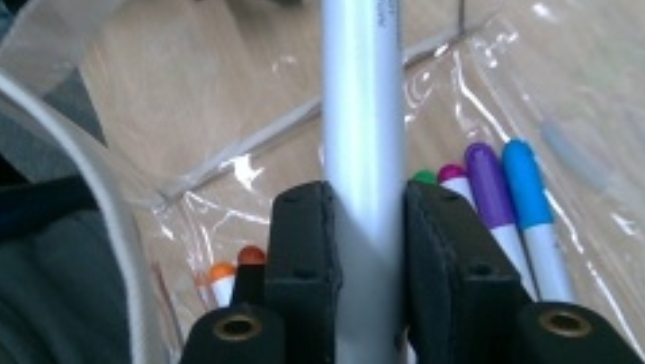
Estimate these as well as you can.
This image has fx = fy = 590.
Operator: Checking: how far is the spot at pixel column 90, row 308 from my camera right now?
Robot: 38.3 cm
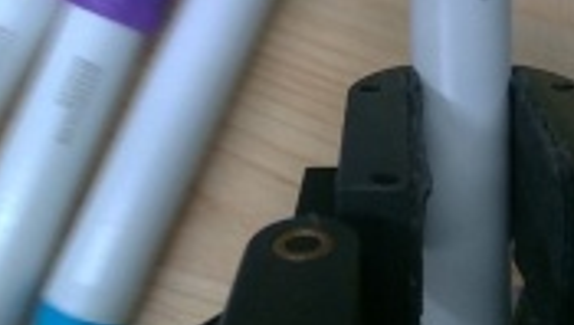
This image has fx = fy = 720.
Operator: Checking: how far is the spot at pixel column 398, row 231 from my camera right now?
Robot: 7.4 cm
